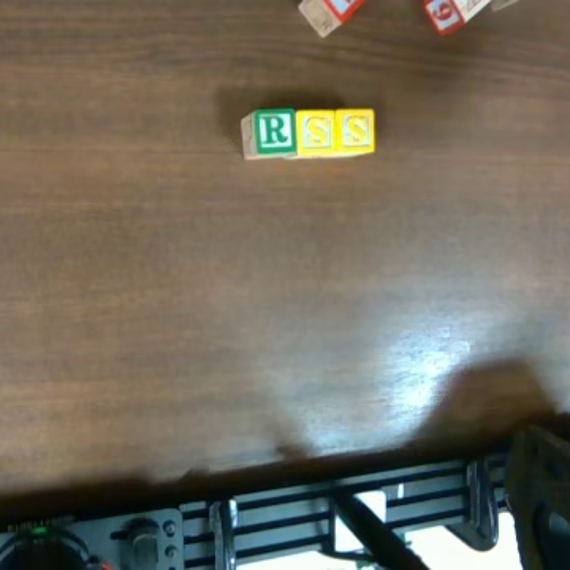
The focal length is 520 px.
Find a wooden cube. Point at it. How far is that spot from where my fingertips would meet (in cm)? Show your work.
Where the fingertips would meet: pixel (216, 468), depth ≈ 9.5 cm
Wooden cube: pixel (269, 124), depth ≈ 35.3 cm
Forward = object depth - fingertip depth = 35.3 - 9.5 = 25.8 cm
Right of the fingertips ≈ 3.4 cm
Down from the fingertips ≈ -14.5 cm
Distance = √(forward² + right² + down²) = √(25.8² + 3.4² + (-14.5)²) = 29.8 cm
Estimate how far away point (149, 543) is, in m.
0.371
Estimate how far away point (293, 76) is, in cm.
38.6
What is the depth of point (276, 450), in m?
0.422
